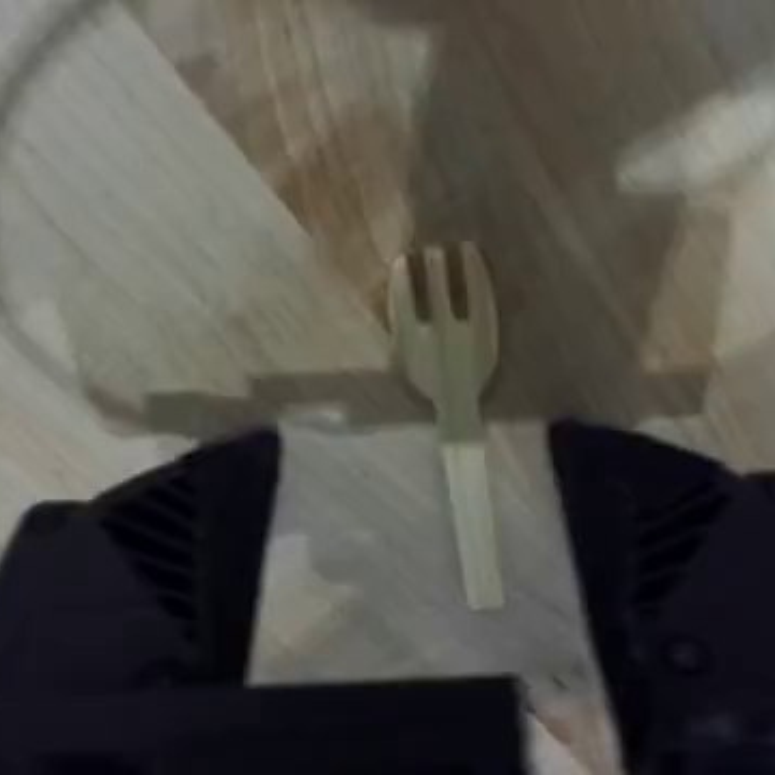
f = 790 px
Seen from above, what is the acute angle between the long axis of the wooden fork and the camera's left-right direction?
77 degrees
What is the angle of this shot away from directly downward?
31 degrees
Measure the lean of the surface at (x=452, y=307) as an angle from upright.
84 degrees
